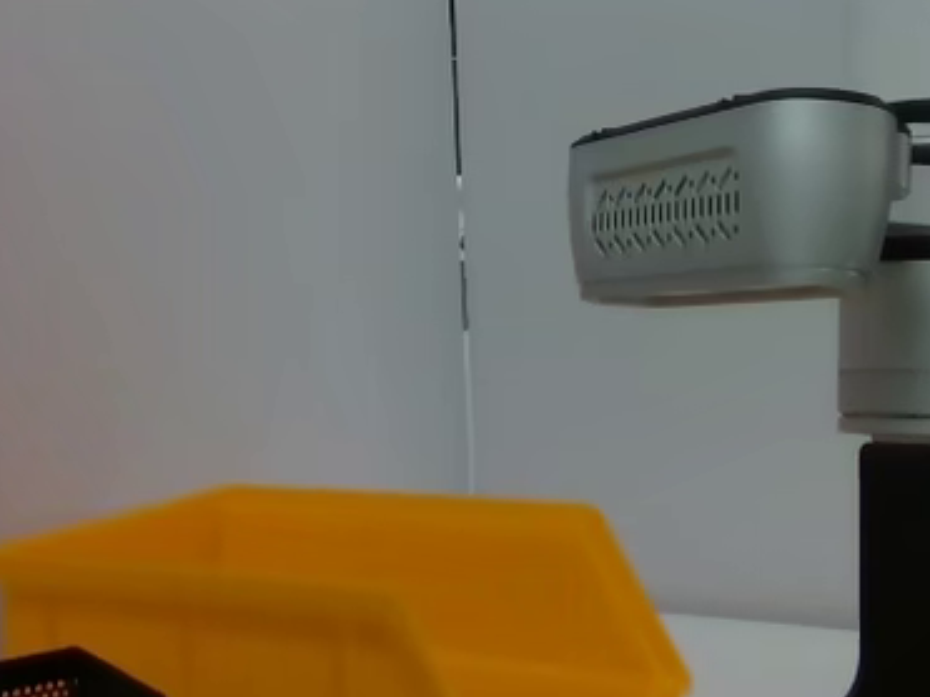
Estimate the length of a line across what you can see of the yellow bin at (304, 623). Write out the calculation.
Real span ≈ 23.0 cm
Edge pixels: (6, 624), (660, 624)
Span in pixels = 660 − 6 = 654 px
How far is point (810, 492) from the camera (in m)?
0.852
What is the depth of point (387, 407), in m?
0.872
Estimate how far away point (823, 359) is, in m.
0.856
